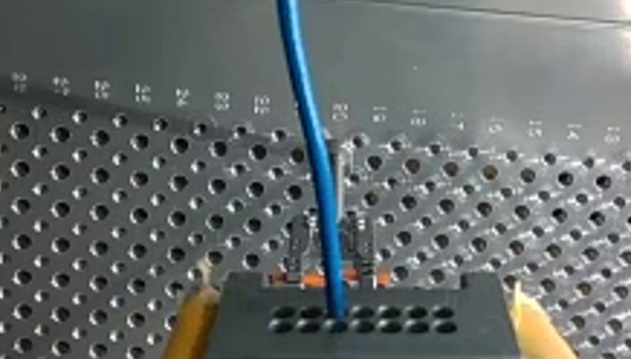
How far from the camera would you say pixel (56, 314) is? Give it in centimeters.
47.9 centimeters
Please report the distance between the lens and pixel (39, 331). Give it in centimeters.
48.3 centimeters
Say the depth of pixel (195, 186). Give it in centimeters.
45.4 centimeters
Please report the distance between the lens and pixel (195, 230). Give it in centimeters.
46.1 centimeters
